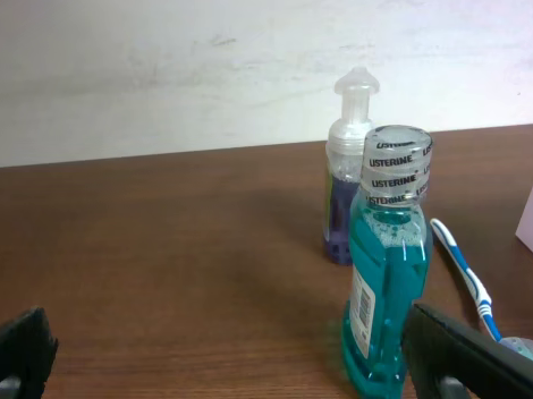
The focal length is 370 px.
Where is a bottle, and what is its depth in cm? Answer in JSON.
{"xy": [390, 232], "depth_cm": 18.4}
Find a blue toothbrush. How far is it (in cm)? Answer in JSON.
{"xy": [526, 344], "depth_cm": 24.7}
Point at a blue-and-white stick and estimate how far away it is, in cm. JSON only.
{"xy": [483, 302], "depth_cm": 28.7}
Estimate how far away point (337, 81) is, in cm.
56.6
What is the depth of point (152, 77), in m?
0.58
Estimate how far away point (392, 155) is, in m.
0.17
